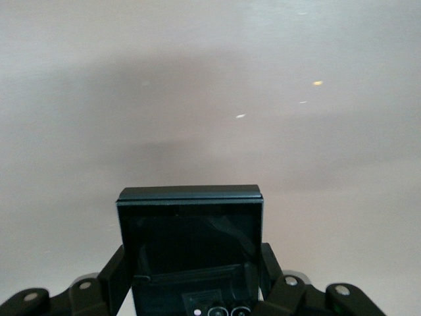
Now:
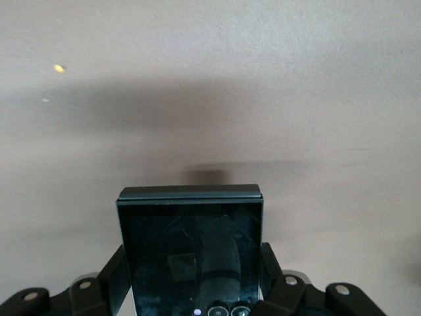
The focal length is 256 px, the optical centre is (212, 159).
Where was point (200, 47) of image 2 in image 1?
[408, 67]
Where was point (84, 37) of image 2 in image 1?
[337, 64]
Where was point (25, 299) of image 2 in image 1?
on the gripper
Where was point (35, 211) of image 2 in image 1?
[275, 173]
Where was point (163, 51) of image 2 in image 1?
[383, 70]
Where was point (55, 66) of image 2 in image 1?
[314, 82]
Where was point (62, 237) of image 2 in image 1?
[286, 189]
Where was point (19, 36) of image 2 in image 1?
[298, 65]
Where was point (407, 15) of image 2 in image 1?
out of view
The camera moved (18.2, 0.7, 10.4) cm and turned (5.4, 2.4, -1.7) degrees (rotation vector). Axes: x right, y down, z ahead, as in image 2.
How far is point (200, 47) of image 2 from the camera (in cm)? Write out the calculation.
Same point in image 1: (408, 67)
Lens distortion: small
Corrected for the turn = (408, 67) rotated by (-5.4, -2.4, 1.7) degrees = (389, 101)
Shift in x = 389 - 200 = 189 px
Pixels from centre = 389 - 212 = 177 px
Depth = (focal length * move right - pixels from centre * move ahead) / shift = (256 * 18.2 - 177 * 10.4) / 189 = (4659.2 - 1840.8) / 189 = 2818.4 / 189 = 14.9 cm
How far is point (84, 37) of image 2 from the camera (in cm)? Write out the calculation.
Same point in image 1: (337, 64)
Lens distortion: small
Corrected for the turn = (337, 64) rotated by (-5.4, -2.4, 1.7) degrees = (323, 95)
Shift in x = 323 - 84 = 239 px
Pixels from centre = 323 - 212 = 111 px
Depth = (focal length * move right - pixels from centre * move ahead) / shift = (256 * 18.2 - 111 * 10.4) / 239 = (4659.2 - 1154.4) / 239 = 3504.8 / 239 = 14.7 cm
